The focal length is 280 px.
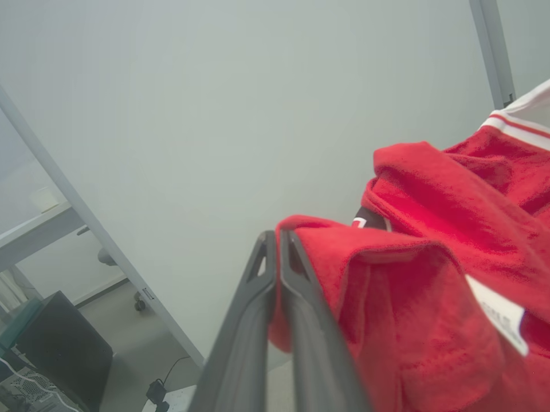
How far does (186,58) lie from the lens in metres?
0.50

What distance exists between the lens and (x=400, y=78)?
0.60 m

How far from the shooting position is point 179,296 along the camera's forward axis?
63.5 cm

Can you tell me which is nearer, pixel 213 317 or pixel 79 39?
pixel 79 39

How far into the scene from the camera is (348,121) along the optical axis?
0.60 meters

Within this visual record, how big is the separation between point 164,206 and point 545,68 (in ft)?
3.12

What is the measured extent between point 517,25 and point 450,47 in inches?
7.73

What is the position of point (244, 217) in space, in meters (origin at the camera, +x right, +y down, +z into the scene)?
(-0.066, 0.026, 0.613)

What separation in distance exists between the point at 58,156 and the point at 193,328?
0.45 m

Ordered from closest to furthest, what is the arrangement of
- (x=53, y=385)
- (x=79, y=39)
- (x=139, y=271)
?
(x=79, y=39), (x=139, y=271), (x=53, y=385)

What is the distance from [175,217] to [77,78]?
296mm

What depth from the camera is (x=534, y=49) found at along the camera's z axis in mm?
635

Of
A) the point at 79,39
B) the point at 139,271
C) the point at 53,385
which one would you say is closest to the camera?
the point at 79,39

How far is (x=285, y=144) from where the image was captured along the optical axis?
1.926ft

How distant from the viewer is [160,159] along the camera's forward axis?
54.4 cm

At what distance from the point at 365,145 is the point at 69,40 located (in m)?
0.58

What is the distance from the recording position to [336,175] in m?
0.63

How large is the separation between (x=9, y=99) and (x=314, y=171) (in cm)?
56.5

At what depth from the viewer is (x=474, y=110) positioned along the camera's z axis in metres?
0.66

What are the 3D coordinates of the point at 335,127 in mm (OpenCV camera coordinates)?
(128, -166, 600)

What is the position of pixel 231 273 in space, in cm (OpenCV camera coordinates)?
(-9.8, 15.2, 64.4)

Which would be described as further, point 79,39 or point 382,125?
point 382,125
